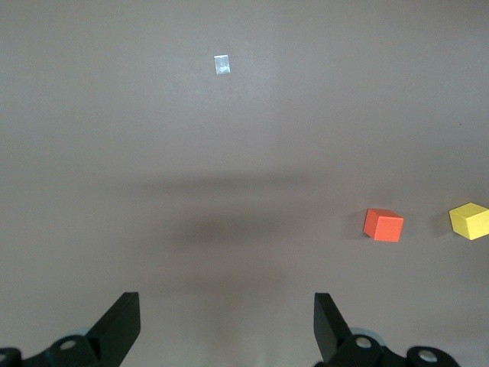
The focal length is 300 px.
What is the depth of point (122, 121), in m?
0.522
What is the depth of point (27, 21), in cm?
47.6
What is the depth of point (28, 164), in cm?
52.8
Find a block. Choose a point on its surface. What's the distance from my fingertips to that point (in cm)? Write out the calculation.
Where the fingertips would meet: at (228, 298), depth ≈ 16.4 cm
Block: at (383, 225), depth ≈ 55.3 cm
Ahead = object depth − fingertip depth = 55.3 − 16.4 = 38.9 cm
Right of the fingertips ≈ 26.6 cm
Down from the fingertips ≈ 1.1 cm
Total distance = √(ahead² + right² + down²) = √(38.9² + 26.6² + 1.1²) = 47.1 cm
